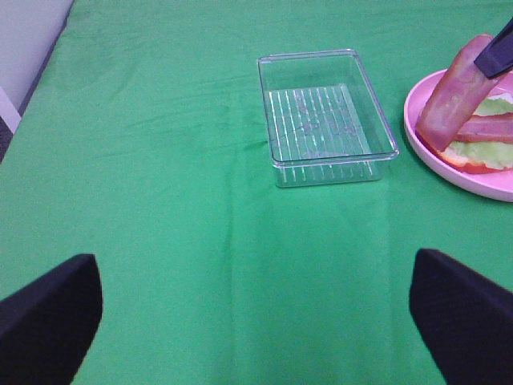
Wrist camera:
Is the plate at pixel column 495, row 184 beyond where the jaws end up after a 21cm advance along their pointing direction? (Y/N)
Y
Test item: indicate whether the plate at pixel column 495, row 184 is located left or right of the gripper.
Right
